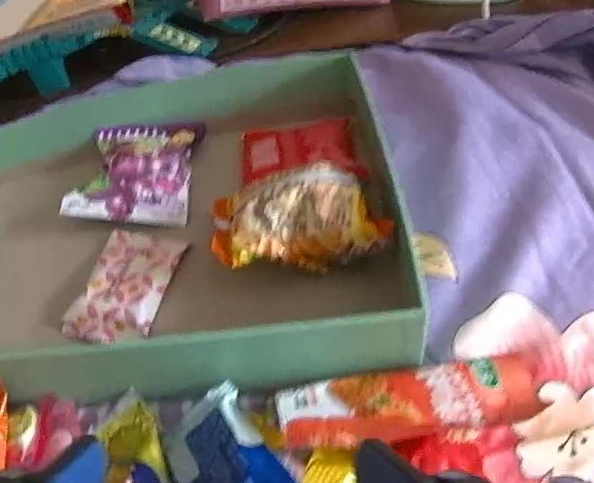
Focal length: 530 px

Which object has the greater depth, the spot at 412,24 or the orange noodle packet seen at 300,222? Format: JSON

{"value": "spot at 412,24"}

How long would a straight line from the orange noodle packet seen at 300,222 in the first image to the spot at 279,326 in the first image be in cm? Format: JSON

{"value_cm": 8.1}

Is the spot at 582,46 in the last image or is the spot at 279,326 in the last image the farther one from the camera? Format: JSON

{"value": "spot at 582,46 in the last image"}

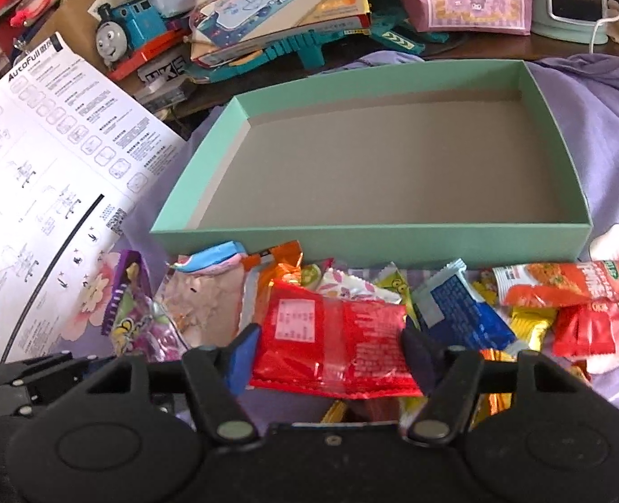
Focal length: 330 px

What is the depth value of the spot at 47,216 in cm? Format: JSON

{"value_cm": 44.5}

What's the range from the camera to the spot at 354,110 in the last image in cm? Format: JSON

{"value_cm": 39.6}

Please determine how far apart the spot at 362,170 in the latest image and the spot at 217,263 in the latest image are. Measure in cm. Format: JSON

{"value_cm": 16.8}

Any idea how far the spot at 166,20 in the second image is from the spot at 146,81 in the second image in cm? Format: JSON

{"value_cm": 18.5}

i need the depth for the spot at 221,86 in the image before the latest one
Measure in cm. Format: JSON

{"value_cm": 39.3}

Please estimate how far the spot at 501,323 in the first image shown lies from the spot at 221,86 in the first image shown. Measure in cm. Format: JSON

{"value_cm": 26.1}

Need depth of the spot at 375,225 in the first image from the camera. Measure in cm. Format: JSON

{"value_cm": 27.4}

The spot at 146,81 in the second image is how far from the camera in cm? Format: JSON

{"value_cm": 69.3}

